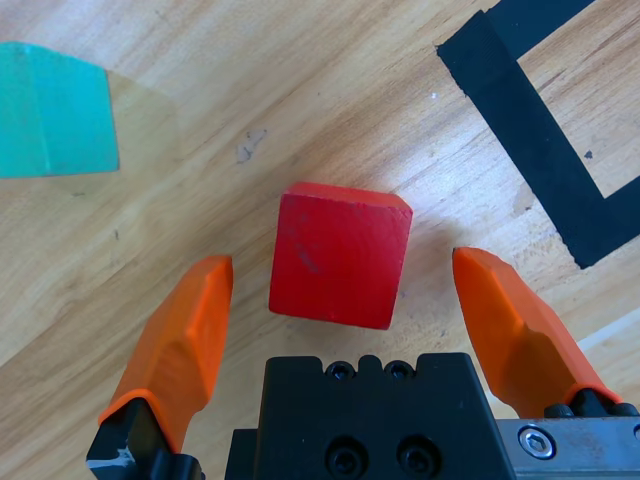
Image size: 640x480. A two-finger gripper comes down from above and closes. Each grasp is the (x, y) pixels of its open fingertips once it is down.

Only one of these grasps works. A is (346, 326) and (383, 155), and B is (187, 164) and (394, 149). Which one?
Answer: A

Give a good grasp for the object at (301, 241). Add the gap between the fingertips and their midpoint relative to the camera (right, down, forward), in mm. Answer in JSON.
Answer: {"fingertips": [[260, 230], [423, 254]], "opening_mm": 62, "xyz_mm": [8, 0, 150]}

